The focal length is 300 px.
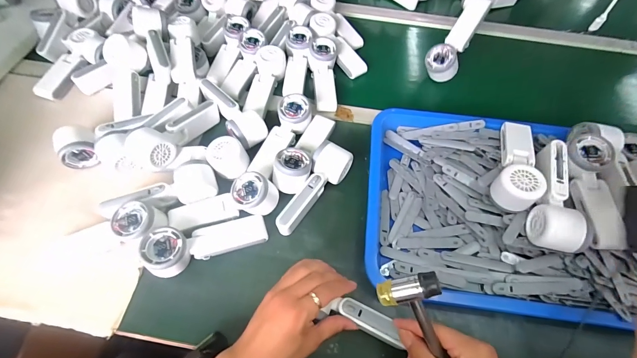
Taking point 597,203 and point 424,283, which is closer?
point 424,283

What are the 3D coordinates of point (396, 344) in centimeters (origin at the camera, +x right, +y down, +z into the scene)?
(9.3, 19.6, 35.1)

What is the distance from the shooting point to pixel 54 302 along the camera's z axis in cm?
42.7

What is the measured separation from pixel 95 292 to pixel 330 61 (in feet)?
1.864

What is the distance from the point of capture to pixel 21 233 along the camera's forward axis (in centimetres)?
46.5

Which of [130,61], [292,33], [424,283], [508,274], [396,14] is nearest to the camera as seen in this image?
[424,283]

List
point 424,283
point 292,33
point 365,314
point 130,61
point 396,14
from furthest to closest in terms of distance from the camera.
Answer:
point 396,14 → point 292,33 → point 130,61 → point 365,314 → point 424,283

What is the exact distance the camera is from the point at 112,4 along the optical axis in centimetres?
68.3

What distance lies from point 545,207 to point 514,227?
4.7 cm

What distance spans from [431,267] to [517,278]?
0.112 m

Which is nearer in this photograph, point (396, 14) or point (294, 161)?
point (294, 161)

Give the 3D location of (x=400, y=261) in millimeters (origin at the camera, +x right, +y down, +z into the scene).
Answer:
(120, 121, 435)

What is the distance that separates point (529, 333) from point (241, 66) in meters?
0.659

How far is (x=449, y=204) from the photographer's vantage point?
46.9 cm

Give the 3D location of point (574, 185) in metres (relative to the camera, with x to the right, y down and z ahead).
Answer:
(0.386, 0.010, 0.446)

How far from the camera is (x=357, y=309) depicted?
365mm

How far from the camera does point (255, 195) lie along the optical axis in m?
0.434

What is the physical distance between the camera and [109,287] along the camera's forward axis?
1.378 feet

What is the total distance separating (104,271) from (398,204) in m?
0.450

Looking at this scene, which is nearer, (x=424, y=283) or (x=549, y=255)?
(x=424, y=283)

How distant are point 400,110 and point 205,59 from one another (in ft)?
1.322

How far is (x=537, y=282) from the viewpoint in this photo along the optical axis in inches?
15.73

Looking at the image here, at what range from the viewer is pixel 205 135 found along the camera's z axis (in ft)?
1.807
